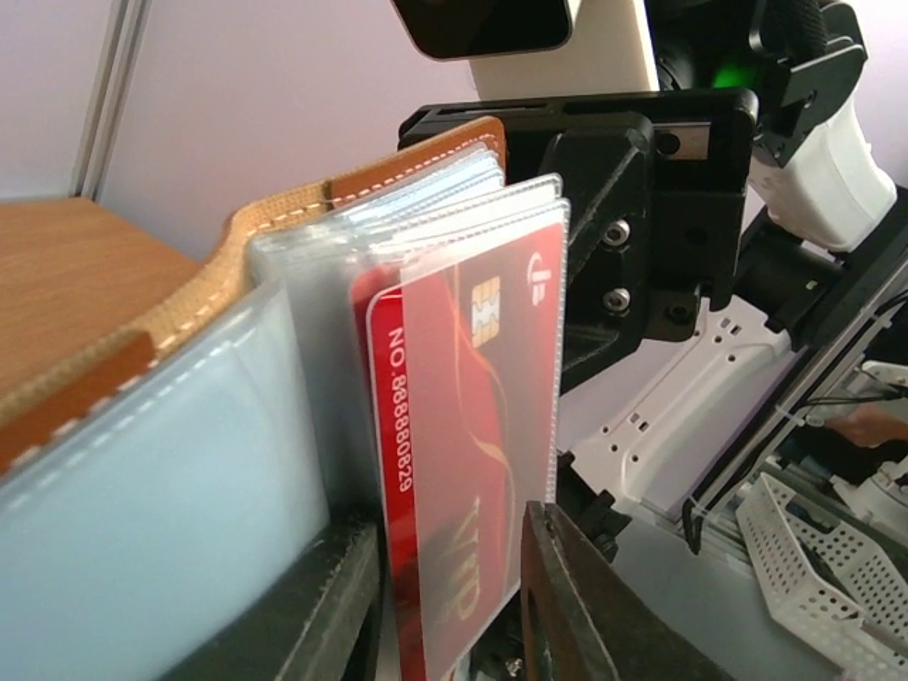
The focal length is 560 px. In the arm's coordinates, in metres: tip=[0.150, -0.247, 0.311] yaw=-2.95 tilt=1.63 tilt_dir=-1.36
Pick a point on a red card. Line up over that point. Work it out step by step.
Red card: at (468, 426)
Where the gripper would land: (453, 533)
Gap right in the picture ≈ -0.005 m, ignoring height (the point only appears right of the landing spot because of the viewpoint)
Gap up in the picture ≈ 0.007 m
Picture right, in the arm's axes = (cos(yaw), sin(yaw)) = (cos(-2.95), sin(-2.95)) = (-0.982, -0.190)
Picture up, in the arm's axes = (-sin(yaw), cos(yaw)) = (0.190, -0.982)
Move = gap right × picture right + gap up × picture up = -0.005 × (-0.982, -0.190) + 0.007 × (0.190, -0.982) = (0.006, -0.006) m
Goal = tip + move = (0.150, -0.247) + (0.006, -0.006) = (0.156, -0.253) m
Distance to move = √(0.006² + (-0.006)²) = 0.008 m
Already lined up (within 0.02 m)? 0.008 < 0.02, so yes
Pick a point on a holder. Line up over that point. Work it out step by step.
Holder: at (156, 483)
Where the gripper would land: (453, 533)
Gap right in the picture ≈ -0.041 m
Gap up in the picture ≈ -0.030 m, ignoring height (the point only appears above the landing spot because of the viewpoint)
Picture right, in the arm's axes = (cos(yaw), sin(yaw)) = (cos(-2.95), sin(-2.95)) = (-0.982, -0.190)
Picture up, in the arm's axes = (-sin(yaw), cos(yaw)) = (0.190, -0.982)
Move = gap right × picture right + gap up × picture up = -0.041 × (-0.982, -0.190) + (-0.030) × (0.190, -0.982) = (0.035, 0.037) m
Goal = tip + move = (0.150, -0.247) + (0.035, 0.037) = (0.185, -0.210) m
Distance to move = √(0.035² + 0.037²) = 0.051 m
Already lined up (within 0.02 m)? 0.051 ≥ 0.02, so no
